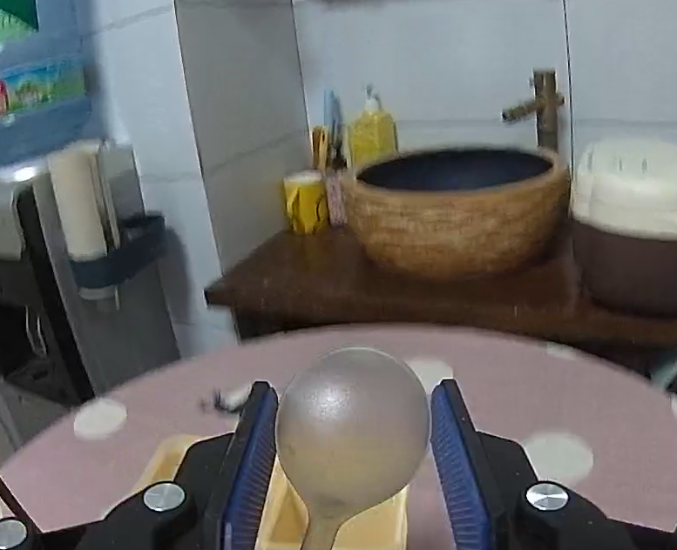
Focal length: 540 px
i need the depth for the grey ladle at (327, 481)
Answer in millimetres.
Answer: about 113mm
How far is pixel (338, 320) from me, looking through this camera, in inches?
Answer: about 32.0in
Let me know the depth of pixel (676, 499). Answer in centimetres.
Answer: about 35.3cm
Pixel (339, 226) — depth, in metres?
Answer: about 1.094m
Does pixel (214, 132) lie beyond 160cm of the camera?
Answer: no
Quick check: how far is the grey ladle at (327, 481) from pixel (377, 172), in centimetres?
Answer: about 87.7cm
